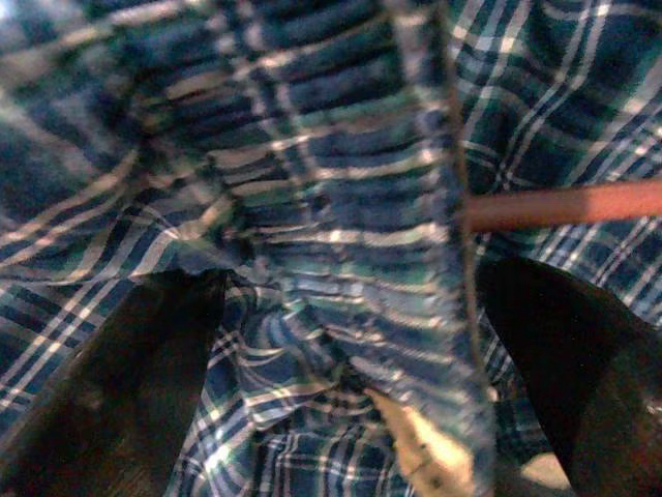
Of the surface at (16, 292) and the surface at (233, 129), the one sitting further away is the surface at (16, 292).
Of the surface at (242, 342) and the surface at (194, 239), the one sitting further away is the surface at (242, 342).
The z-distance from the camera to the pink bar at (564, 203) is 3 inches.
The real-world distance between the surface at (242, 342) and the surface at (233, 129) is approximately 2 inches.
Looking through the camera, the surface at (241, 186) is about 3 inches away.
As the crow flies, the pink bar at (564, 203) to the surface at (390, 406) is 2 inches.
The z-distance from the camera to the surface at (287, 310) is 4 inches.
